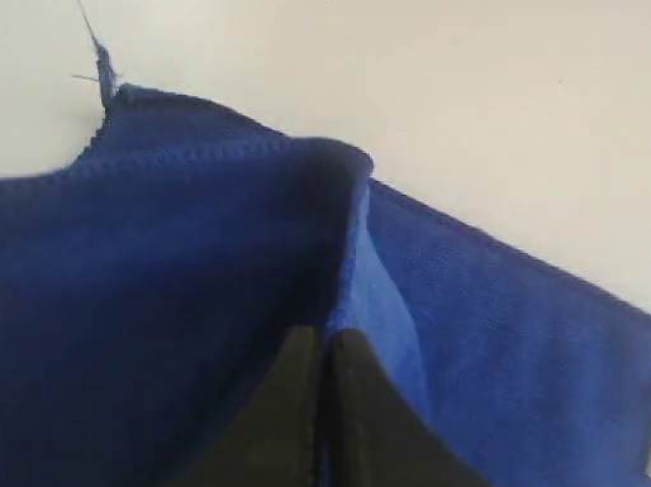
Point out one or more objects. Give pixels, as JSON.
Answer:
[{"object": "towel", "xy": [112, 262]}]

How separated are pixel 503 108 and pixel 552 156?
31 mm

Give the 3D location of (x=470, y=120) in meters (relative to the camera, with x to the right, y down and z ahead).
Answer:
(0.066, -0.056, 0.283)

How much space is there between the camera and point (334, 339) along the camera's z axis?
11.0 cm

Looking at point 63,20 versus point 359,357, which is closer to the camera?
point 359,357

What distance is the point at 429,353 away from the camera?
0.805 feet

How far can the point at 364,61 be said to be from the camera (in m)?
0.298

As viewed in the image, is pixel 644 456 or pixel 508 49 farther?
pixel 508 49

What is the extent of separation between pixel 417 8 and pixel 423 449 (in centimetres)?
27.0

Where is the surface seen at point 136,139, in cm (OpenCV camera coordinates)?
(-8.7, -4.8, 28.5)

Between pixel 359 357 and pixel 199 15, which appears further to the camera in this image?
pixel 199 15

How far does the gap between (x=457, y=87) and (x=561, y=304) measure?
4.27 inches

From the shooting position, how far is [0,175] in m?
0.291

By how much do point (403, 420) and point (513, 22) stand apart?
0.861 feet

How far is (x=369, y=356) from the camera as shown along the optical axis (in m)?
0.104

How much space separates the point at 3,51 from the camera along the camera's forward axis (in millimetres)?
315

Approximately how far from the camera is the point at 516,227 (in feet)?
0.869

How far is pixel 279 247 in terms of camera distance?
251 millimetres
